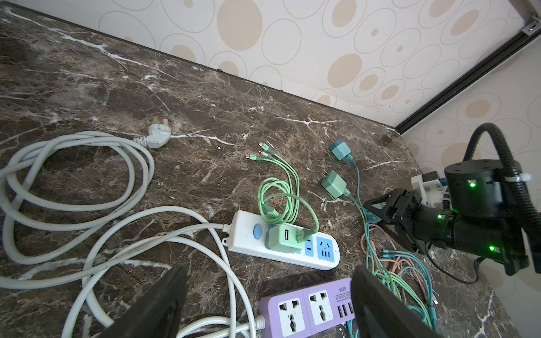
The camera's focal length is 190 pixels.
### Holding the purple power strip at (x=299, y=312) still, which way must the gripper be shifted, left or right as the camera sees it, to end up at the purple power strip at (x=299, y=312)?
right

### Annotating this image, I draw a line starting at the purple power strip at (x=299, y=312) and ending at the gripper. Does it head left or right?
left

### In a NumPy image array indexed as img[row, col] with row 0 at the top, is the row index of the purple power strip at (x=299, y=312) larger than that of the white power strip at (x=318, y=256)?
yes

